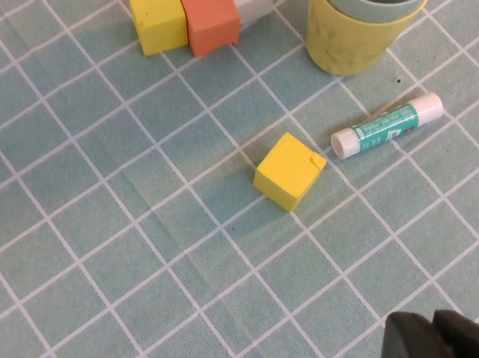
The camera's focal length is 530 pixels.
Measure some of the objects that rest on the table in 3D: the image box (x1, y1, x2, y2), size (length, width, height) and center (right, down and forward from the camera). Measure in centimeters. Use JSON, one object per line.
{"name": "yellow cube", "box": [253, 132, 327, 211], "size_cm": [3.8, 3.6, 3.5], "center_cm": [3.3, -0.1, 37.6]}

